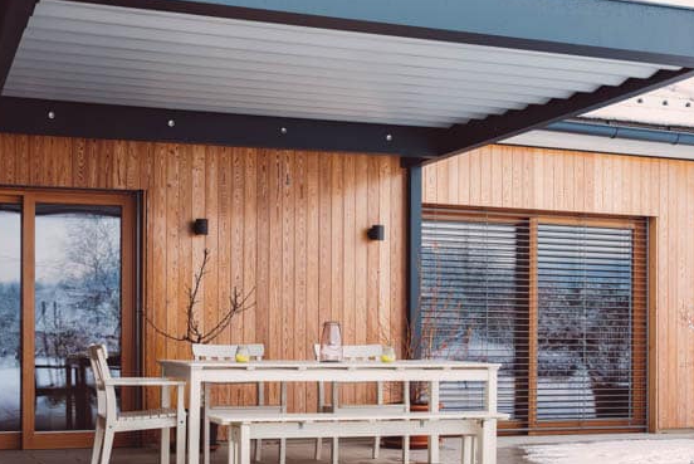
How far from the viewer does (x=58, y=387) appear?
27.8 ft

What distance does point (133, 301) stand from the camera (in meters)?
8.71

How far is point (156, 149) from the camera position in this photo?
28.6 feet

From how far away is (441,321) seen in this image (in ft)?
31.6

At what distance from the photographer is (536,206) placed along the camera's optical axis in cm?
996

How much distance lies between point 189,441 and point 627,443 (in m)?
4.47

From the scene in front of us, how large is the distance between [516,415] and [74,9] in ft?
19.0

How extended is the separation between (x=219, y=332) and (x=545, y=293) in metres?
3.14

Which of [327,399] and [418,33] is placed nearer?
[418,33]

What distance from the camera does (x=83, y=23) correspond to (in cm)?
608

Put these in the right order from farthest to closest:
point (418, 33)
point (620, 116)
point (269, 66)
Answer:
point (620, 116), point (269, 66), point (418, 33)

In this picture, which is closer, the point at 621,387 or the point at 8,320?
the point at 8,320

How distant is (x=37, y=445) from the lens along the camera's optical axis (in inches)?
330

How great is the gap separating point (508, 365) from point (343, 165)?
238cm

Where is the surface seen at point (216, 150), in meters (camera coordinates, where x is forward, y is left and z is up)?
(8.92, 1.05, 0.66)

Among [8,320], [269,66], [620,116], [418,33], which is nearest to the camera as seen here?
[418,33]

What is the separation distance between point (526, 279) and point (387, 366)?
3464 millimetres

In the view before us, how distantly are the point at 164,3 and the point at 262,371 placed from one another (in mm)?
2422

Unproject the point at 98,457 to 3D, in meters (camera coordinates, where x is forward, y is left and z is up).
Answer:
(6.96, 1.57, -1.43)

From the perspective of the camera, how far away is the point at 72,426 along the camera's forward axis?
28.0 feet

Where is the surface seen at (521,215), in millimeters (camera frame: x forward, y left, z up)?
(10063, -1594, 149)

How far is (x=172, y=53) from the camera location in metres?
6.71

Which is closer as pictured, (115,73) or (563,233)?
(115,73)
